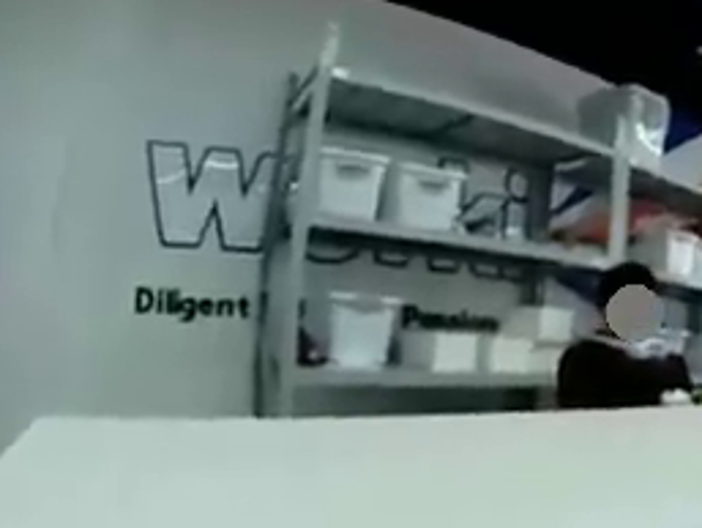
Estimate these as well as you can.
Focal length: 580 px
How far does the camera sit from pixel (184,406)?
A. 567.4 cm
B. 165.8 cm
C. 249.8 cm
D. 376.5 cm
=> C
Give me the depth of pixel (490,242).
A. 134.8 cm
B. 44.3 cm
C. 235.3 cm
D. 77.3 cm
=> C
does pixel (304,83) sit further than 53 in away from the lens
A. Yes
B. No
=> A
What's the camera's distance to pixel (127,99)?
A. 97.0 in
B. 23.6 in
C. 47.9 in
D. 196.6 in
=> A
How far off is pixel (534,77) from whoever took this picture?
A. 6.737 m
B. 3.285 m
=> B
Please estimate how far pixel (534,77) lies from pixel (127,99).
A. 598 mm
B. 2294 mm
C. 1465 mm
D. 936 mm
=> B
